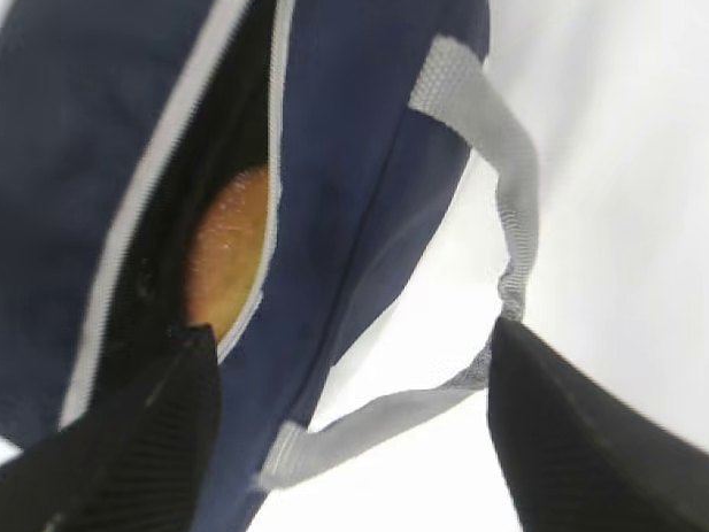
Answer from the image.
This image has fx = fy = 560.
| the point at 172,511 depth from viewpoint | 0.10 m. |
| the point at 502,393 depth from viewpoint | 0.11 m. |
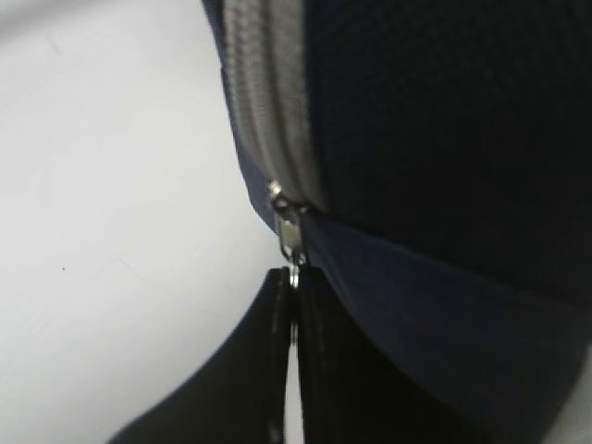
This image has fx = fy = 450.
| the point at 243,233 depth from viewpoint | 0.21 m. |
| the point at 200,229 depth from viewpoint | 0.21 m. |
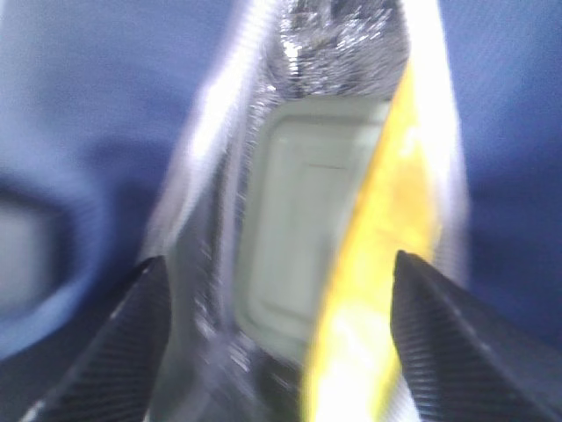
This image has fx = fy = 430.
| the point at 444,316 depth from viewpoint | 0.09 m. |
| the point at 50,385 depth from viewpoint | 0.06 m. |
